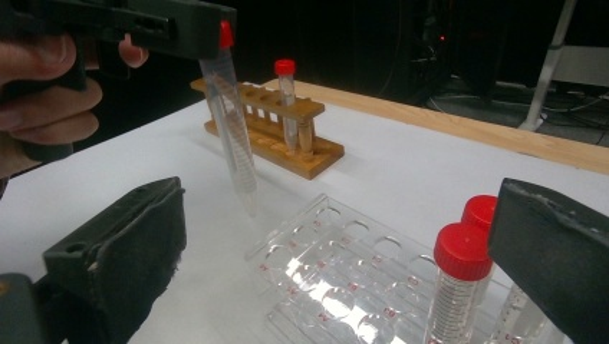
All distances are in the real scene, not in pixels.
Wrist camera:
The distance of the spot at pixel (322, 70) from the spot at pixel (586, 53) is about 1127 mm.
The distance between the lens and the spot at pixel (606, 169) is 351 mm.
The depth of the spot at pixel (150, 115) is 918 mm.
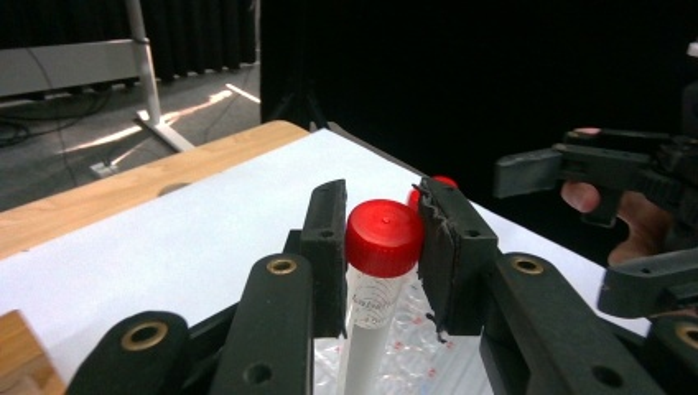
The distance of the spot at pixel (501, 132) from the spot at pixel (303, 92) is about 812 mm.
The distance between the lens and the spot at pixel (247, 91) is 2129 mm.
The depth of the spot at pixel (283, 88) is 1474 mm.
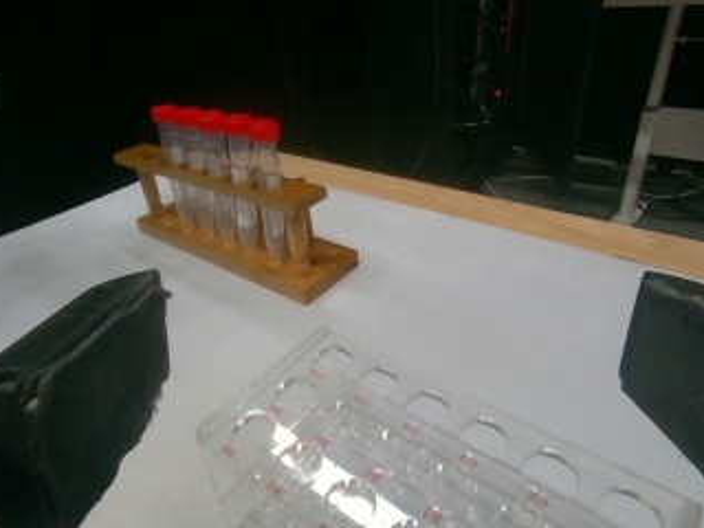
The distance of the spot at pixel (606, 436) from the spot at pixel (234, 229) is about 310 mm.
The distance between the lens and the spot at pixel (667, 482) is 225 mm.
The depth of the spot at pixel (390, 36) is 1447 mm.
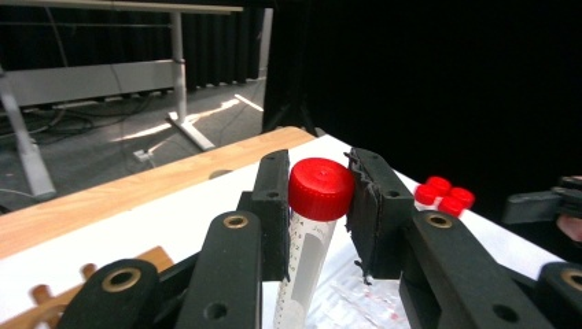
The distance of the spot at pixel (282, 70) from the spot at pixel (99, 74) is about 871 mm.
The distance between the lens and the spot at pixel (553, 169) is 890 mm.
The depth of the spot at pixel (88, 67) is 1360 mm.
